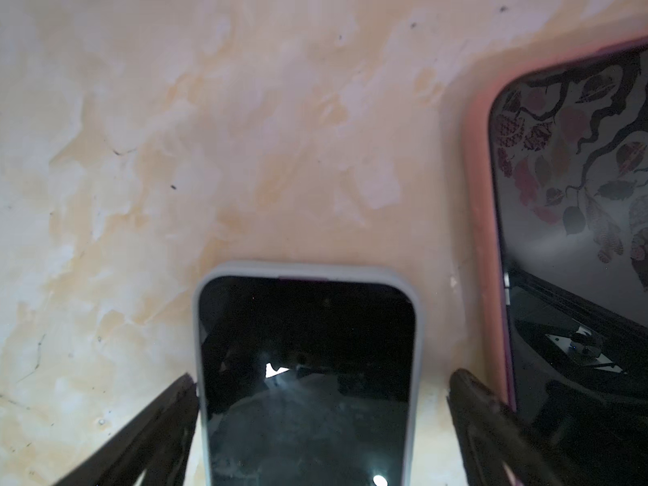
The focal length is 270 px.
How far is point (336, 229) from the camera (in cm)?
9.1
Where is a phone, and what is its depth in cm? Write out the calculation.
Location: (308, 335)
Opposite edges: (198, 373), (418, 373)
Apparent span = 418 - 198 = 220 px
Real span ≈ 7.4 cm
Depth = focal length × real span / apparent span = 270 × 7.4 / 220 = 9.1 cm
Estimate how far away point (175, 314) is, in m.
0.10
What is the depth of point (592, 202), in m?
0.07
